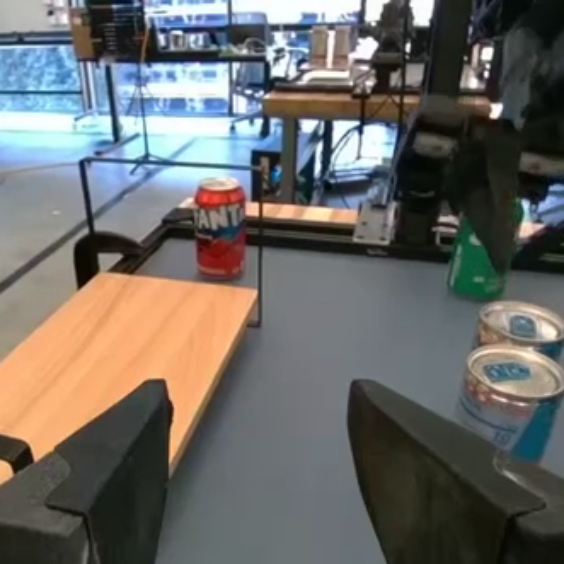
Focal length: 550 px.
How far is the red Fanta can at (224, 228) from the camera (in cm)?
70.7
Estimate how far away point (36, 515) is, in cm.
5.8
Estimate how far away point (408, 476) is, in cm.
8.0
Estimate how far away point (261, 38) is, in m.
3.997
